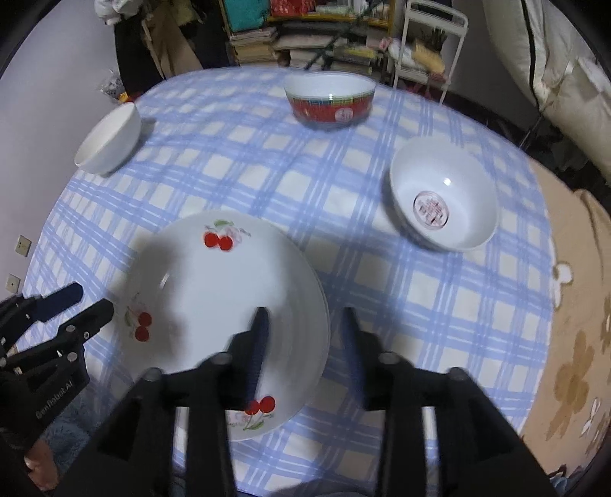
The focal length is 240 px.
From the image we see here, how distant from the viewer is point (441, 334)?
0.173m

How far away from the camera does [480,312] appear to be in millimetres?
173

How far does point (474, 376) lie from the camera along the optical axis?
153 mm

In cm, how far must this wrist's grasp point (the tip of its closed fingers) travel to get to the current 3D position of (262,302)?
7.0

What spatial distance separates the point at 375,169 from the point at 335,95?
0.133m

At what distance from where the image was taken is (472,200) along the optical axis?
0.621 feet

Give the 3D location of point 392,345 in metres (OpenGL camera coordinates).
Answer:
(0.073, -0.076, -0.176)

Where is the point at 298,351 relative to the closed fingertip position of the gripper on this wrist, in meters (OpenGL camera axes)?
(-0.005, -0.035, -0.033)

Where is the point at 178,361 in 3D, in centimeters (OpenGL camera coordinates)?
(-11.3, -9.7, -17.4)

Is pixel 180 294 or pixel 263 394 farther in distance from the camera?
pixel 180 294

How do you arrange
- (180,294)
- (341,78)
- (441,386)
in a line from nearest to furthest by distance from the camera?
(441,386)
(180,294)
(341,78)

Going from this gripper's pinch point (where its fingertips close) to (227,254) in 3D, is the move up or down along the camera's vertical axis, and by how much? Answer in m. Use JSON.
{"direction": "up", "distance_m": 0.035}

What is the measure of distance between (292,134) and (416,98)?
0.232 meters

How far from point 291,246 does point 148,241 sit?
6.81 inches

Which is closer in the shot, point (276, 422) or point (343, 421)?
point (276, 422)

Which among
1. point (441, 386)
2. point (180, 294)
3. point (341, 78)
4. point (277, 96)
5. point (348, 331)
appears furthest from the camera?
point (277, 96)

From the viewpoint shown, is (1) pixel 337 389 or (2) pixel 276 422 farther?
(1) pixel 337 389

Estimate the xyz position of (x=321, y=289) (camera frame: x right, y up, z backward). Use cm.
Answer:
(1.2, -2.5, -16.4)

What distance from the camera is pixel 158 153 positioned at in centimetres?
27.0

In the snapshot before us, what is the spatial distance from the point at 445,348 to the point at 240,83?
0.474 m

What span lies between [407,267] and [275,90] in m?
0.315

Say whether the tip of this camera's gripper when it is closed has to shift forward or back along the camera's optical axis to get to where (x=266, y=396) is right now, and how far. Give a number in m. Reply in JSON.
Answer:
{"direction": "forward", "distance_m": 0.027}

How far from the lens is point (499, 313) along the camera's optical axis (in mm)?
168

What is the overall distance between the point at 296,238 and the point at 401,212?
0.316ft

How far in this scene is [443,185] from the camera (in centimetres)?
20.8

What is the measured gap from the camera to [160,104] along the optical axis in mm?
333

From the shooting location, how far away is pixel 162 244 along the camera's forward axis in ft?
0.616
